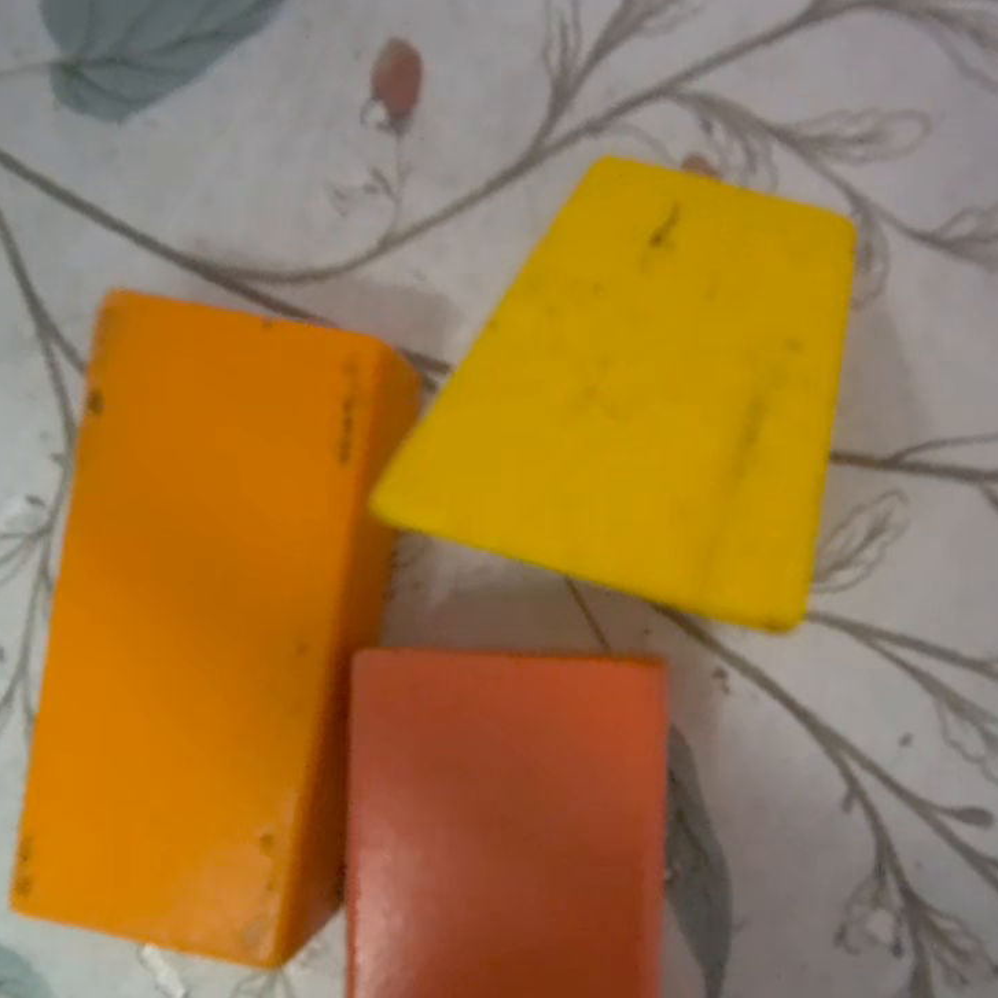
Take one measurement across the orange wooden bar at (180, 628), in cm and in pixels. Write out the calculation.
True size ~ 3.0 cm
Endpoints: (52, 607), (352, 656)
Size in pixels = sqrt((352 - 52)**2 + (656 - 607)**2) = 304 px
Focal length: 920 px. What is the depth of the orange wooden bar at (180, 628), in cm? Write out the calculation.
Distance from the camera = focal length * true size / size in pixels = 920 * 3.0 / 304 = 9.1 cm
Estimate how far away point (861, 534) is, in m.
0.097
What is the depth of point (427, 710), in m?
0.085
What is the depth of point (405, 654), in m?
0.086
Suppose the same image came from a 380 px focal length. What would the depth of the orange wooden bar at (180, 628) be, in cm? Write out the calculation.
Distance from the camera = focal length * true size / size in pixels = 380 * 3.0 / 304 = 3.8 cm
